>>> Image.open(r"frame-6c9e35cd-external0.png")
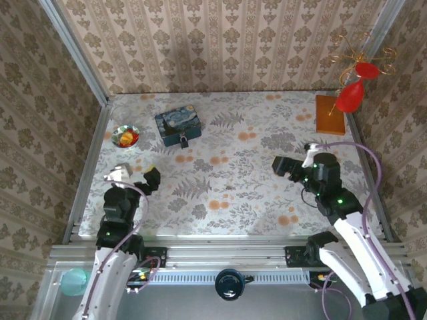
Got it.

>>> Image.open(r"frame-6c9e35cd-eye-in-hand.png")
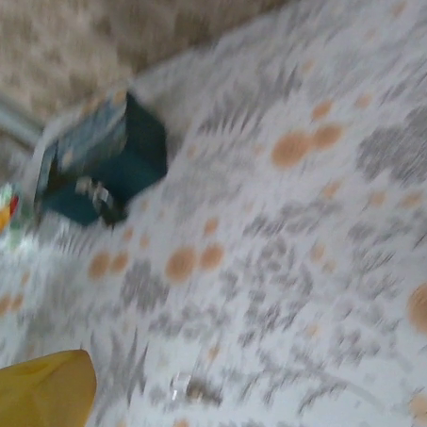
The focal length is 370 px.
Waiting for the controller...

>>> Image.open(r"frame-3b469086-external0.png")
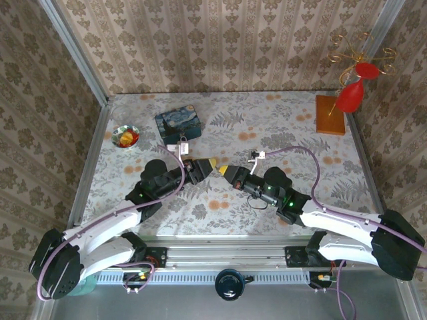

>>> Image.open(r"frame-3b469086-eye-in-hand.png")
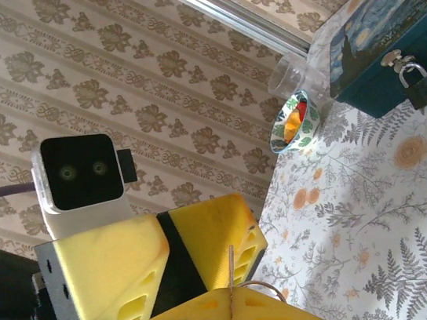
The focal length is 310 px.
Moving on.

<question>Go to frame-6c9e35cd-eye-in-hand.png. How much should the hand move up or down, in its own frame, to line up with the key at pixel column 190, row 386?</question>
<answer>Roughly 20.4 cm down.</answer>
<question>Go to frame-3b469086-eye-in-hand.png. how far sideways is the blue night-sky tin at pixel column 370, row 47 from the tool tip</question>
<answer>16.6 cm to the right or so.</answer>
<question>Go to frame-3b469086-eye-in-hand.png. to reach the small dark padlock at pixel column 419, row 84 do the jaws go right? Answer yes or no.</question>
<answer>Yes</answer>
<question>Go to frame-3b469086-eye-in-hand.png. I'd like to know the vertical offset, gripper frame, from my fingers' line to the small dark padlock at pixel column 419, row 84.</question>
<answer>I'd say 2.8 cm up.</answer>
